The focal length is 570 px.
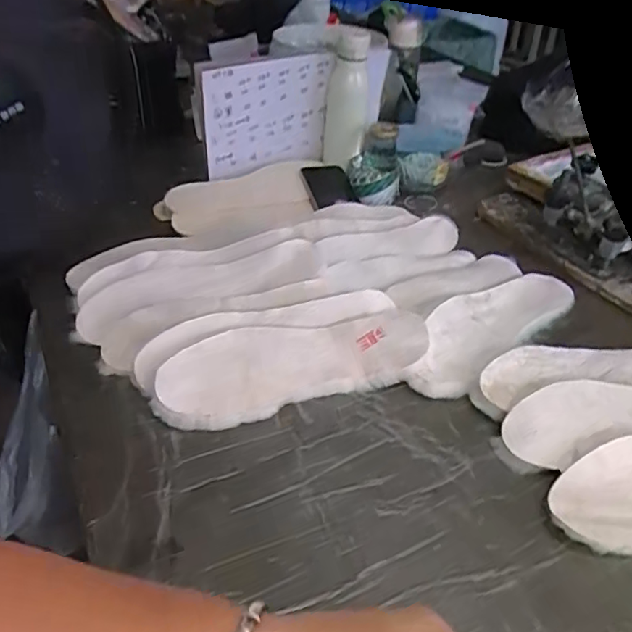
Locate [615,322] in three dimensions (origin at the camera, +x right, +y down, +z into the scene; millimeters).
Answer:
(366, 8, 692)

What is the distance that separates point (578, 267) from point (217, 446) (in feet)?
1.810

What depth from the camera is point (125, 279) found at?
2.177 ft

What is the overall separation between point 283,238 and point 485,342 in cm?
27.6

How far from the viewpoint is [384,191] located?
0.904 metres

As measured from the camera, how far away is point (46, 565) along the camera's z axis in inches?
11.05

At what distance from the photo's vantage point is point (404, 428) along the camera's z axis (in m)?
0.557

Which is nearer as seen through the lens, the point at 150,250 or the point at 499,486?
the point at 499,486

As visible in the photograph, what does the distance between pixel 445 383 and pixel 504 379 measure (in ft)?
0.195

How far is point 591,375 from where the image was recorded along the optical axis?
1.996 feet

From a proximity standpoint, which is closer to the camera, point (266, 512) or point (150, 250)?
point (266, 512)

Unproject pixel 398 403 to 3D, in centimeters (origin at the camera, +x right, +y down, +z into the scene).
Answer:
(8.4, 8.9, 58.0)

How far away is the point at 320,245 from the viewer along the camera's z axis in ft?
2.355

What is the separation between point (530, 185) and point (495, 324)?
35.0 centimetres

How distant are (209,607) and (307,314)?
0.401 meters

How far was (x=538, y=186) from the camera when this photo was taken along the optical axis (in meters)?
0.901

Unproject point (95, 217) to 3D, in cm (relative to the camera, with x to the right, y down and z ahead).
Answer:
(-32.2, -14.3, 82.8)

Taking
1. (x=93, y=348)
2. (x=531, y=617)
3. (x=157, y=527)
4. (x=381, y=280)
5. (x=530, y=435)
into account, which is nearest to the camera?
(x=531, y=617)

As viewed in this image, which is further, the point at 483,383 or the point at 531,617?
the point at 483,383

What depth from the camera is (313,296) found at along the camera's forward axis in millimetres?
654

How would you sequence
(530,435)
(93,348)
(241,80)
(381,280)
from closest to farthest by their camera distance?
(530,435) → (93,348) → (381,280) → (241,80)

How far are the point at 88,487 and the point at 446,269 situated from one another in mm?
492

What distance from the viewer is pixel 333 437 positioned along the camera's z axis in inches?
21.34
